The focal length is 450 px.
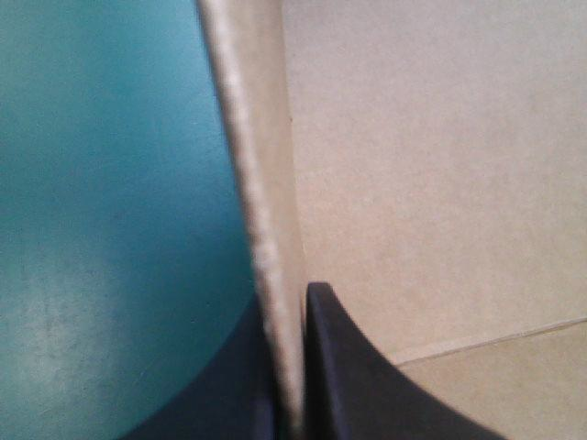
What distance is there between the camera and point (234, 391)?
0.233 ft

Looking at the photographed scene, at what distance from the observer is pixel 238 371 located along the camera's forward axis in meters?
0.077

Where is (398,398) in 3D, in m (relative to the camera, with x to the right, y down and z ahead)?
(0.016, 0.030, 0.067)

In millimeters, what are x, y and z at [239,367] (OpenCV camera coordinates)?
(-9, 29, 79)

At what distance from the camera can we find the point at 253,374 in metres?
0.076

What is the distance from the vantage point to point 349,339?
87 mm

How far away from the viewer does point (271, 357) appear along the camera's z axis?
0.276 feet

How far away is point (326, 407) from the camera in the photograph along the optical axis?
6.9cm

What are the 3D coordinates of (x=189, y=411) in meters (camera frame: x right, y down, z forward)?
(-0.014, 0.031, 0.066)

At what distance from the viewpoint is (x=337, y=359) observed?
0.080 m

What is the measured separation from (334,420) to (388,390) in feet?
0.039

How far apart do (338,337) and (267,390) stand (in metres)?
0.021

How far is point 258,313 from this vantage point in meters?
0.099

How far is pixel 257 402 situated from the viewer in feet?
0.221

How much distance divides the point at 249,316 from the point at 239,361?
0.059ft
